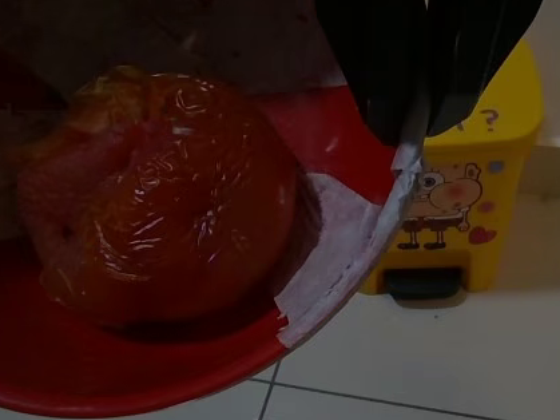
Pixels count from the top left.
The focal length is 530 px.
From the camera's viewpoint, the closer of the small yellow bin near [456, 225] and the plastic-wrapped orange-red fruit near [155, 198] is the plastic-wrapped orange-red fruit.
